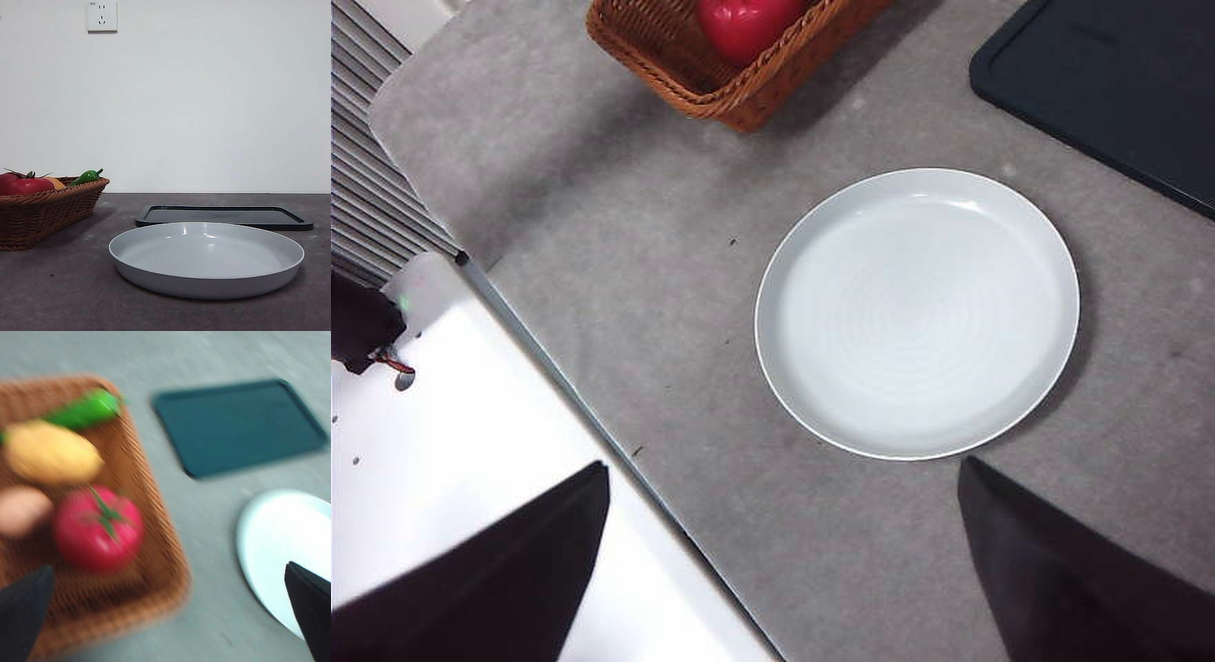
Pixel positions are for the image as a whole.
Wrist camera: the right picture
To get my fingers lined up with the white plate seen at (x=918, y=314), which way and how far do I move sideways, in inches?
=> Around 3.2 in to the right.
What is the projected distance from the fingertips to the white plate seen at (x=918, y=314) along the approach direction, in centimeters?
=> That'd be 24.6 cm.
